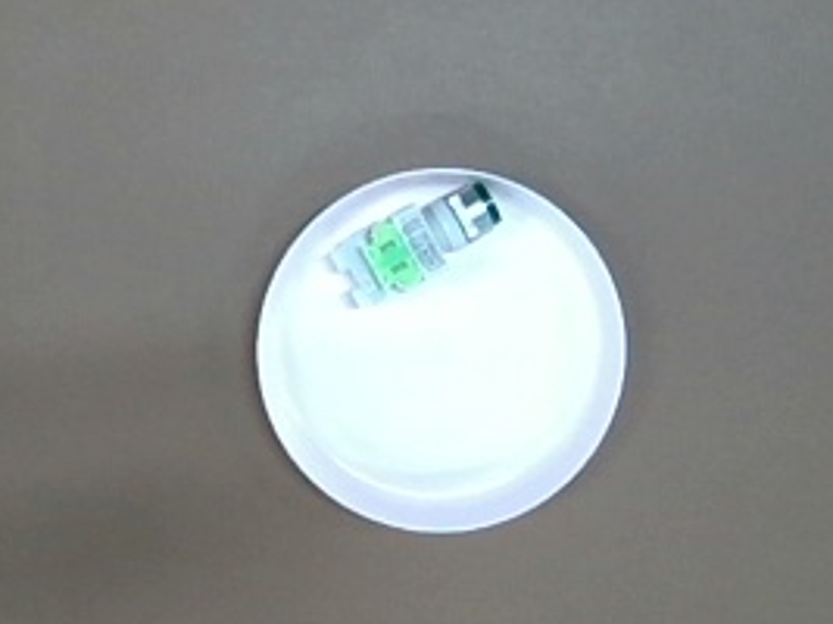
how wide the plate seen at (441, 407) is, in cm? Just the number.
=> 18.4
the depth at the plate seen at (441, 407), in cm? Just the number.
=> 62.2
